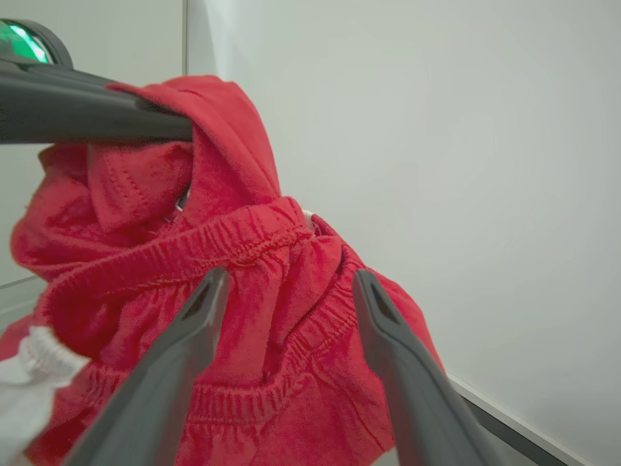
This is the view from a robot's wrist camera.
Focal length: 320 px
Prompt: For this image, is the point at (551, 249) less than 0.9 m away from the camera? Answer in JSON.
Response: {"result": true}

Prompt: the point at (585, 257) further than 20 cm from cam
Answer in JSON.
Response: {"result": true}

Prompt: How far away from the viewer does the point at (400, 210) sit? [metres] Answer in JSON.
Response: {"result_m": 0.502}

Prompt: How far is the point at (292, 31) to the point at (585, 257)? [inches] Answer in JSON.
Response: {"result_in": 20.8}

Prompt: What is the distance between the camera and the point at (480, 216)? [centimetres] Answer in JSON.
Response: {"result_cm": 44.5}

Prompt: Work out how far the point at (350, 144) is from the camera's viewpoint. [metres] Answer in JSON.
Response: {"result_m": 0.530}

